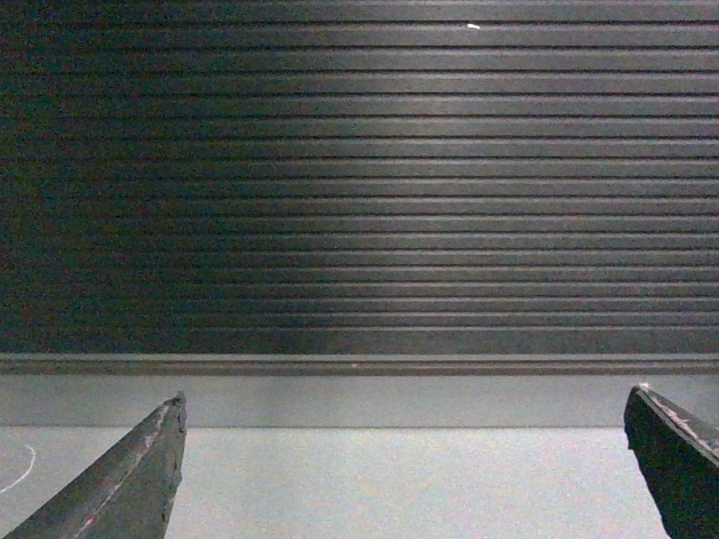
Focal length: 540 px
Give the depth of the surface at (x=152, y=124) relative to the camera.
Answer: 0.571m.
1m: is the surface at (x=530, y=231) farther than that from the camera? Reply YES or NO.
Answer: NO.
Depth to the surface at (x=454, y=42), please.
Answer: 0.537m.
